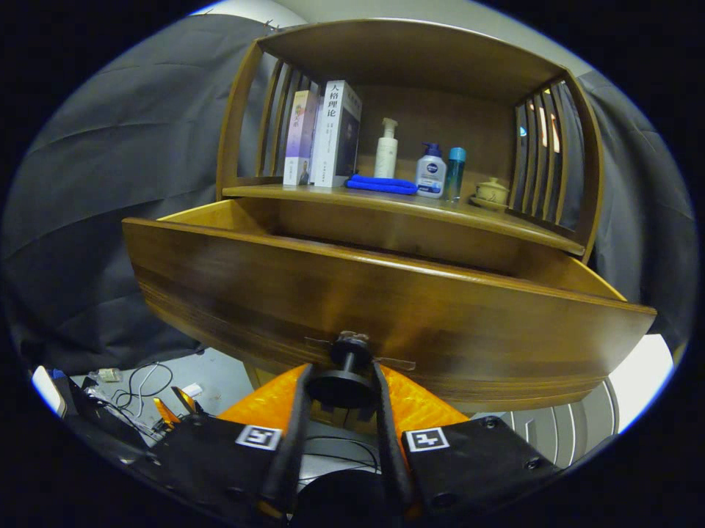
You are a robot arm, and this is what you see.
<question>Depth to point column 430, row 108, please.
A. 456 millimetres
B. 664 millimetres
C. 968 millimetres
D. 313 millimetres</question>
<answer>A.</answer>
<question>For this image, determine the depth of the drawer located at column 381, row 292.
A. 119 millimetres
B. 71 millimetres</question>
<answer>A.</answer>
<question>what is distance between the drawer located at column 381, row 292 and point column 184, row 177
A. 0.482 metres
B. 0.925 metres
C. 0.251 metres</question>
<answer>B.</answer>
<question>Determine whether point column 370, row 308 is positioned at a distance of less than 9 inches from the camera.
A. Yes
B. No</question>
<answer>A.</answer>
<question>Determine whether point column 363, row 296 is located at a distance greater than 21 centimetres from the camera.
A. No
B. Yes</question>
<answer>A.</answer>
